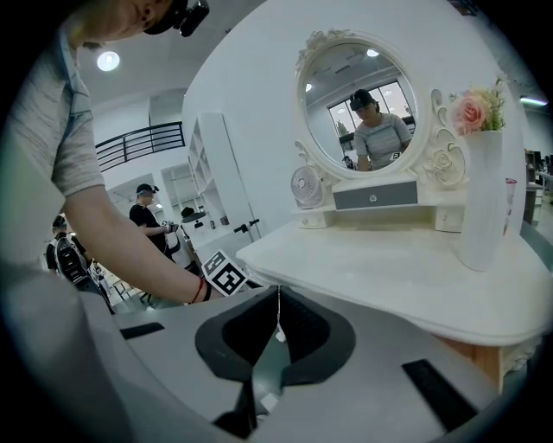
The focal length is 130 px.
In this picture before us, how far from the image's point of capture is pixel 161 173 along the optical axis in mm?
2334

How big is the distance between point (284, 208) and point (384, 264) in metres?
0.71

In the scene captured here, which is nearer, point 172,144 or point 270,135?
point 270,135

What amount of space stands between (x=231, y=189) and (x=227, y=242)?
482 millimetres

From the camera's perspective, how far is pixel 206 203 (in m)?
1.59

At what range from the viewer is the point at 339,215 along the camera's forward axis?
0.55 metres

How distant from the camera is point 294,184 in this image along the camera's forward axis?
581 mm

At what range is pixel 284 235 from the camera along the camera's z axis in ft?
2.01

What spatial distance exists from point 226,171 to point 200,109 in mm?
1345

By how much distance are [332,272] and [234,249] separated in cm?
100.0

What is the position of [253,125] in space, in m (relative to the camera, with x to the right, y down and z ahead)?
(-0.178, -0.697, 0.808)

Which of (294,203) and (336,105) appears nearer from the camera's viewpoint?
(336,105)

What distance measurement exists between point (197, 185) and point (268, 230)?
1.28 meters

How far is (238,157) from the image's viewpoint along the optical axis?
1.09m

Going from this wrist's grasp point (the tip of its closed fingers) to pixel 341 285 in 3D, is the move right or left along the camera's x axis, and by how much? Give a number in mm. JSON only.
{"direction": "right", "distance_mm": 137}

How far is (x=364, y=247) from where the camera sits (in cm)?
32.8

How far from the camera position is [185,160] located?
2.61 meters

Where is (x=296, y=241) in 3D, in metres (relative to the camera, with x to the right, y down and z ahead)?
(0.073, 0.079, 0.510)

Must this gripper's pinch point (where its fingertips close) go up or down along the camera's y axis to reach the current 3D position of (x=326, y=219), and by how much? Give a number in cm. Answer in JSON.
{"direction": "up", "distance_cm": 6.3}

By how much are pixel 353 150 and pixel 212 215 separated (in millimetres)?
1698

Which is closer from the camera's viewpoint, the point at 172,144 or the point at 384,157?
the point at 384,157

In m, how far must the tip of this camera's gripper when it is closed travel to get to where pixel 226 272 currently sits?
0.18

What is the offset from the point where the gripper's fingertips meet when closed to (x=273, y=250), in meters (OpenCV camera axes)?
(-0.012, 0.058, 0.393)

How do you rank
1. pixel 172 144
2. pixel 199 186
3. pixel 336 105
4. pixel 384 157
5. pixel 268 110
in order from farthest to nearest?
pixel 172 144 → pixel 199 186 → pixel 268 110 → pixel 336 105 → pixel 384 157

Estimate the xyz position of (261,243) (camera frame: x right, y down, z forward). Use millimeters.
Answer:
(-80, 103, 610)

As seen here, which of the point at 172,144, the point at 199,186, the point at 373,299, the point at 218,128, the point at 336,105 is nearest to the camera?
the point at 373,299

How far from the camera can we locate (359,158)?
1.494 ft
